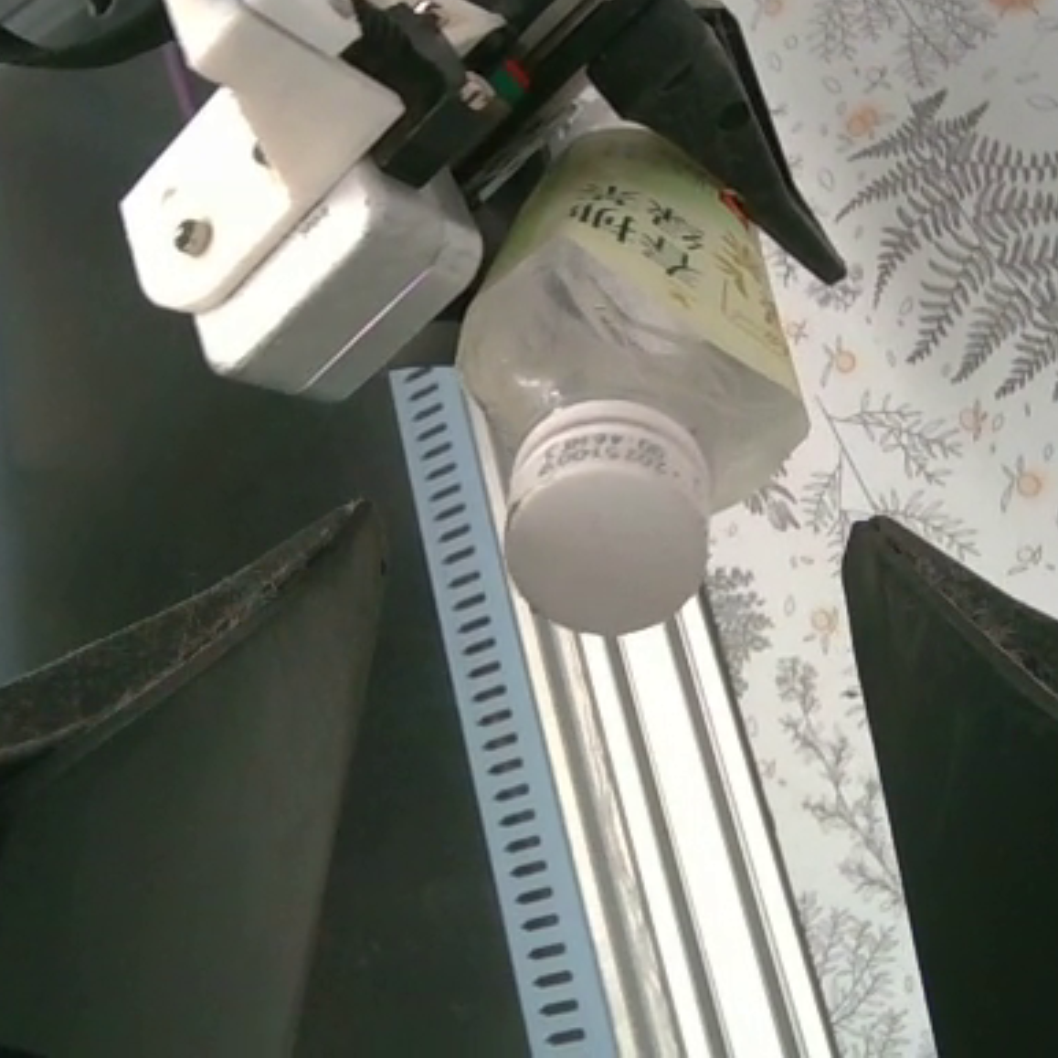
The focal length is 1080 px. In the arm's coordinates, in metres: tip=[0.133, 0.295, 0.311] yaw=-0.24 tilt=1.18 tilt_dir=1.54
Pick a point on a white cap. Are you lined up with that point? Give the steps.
White cap: at (607, 497)
Where the gripper would land if lowered vertically: (616, 536)
Gap right in the picture ≈ 0.001 m
Gap up in the picture ≈ 0.005 m
Picture right, in the arm's axes = (cos(yaw), sin(yaw)) = (cos(-0.24), sin(-0.24)) = (0.971, -0.238)
Picture up, in the arm's axes = (-sin(yaw), cos(yaw)) = (0.238, 0.971)
Move = gap right * picture right + gap up * picture up = 0.001 * (0.971, -0.238) + 0.005 * (0.238, 0.971) = (0.002, 0.005) m
Target = tip + move = (0.133, 0.295) + (0.002, 0.005) = (0.135, 0.300) m
Distance to move = sqrt(0.002^2 + 0.005^2) = 0.005 m
Lined up (within 0.02 m)? 0.005 < 0.02, so yes
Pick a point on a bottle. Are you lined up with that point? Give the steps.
Bottle: at (626, 365)
Where the gripper would land if lowered vertically: (616, 536)
Gap right in the picture ≈ -0.006 m
Gap up in the picture ≈ 0.030 m
Picture right, in the arm's axes = (cos(yaw), sin(yaw)) = (cos(-0.24), sin(-0.24)) = (0.971, -0.238)
Picture up, in the arm's axes = (-sin(yaw), cos(yaw)) = (0.238, 0.971)
Move = gap right * picture right + gap up * picture up = -0.006 * (0.971, -0.238) + 0.030 * (0.238, 0.971) = (0.001, 0.031) m
Target = tip + move = (0.133, 0.295) + (0.001, 0.031) = (0.134, 0.326) m
Distance to move = sqrt(0.001^2 + 0.031^2) = 0.031 m
Lined up (within 0.02 m)? 0.031 >= 0.02, so no
